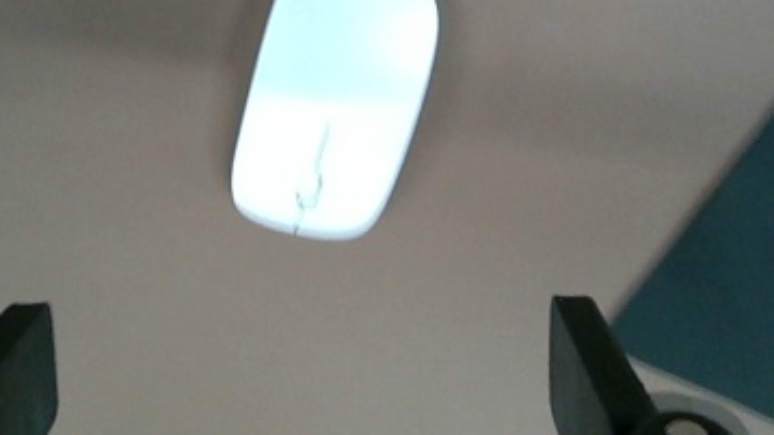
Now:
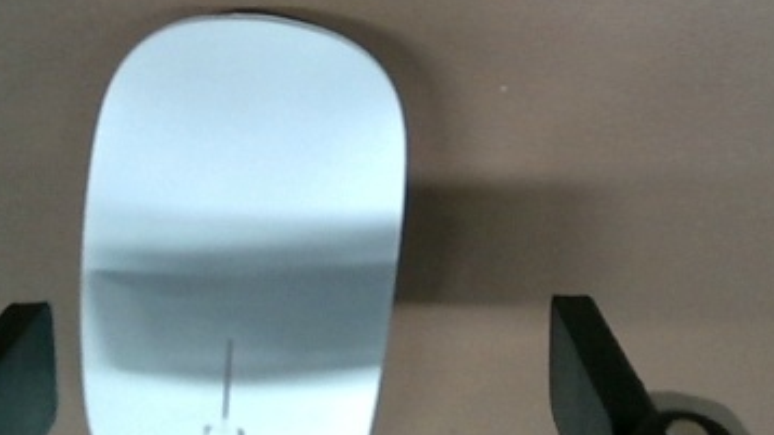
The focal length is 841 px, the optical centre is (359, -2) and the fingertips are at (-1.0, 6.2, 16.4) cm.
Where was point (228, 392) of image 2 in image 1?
[321, 150]
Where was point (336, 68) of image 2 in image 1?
out of view
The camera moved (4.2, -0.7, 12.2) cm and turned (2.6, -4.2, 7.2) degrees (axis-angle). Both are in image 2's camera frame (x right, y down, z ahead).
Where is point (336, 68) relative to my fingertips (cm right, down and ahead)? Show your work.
Match in image 1: out of view, so can't triangulate
Depth by eye ≈ 15.7 cm
Right of the camera = (x - centre x) * depth / focal length = (336 - 359) * 15.7 / 841 = -0.4 cm
Down from the camera = (y - centre y) * depth / focal length = (68 - (-2)) * 15.7 / 841 = 1.3 cm
Offset = (right, down, depth) - fingertips = (-0.4, 1.3, 15.7) - (-1.0, 6.2, 16.4) = (0.6, -4.9, -0.7) cm
If I closed now, would that point be between the fingertips? no
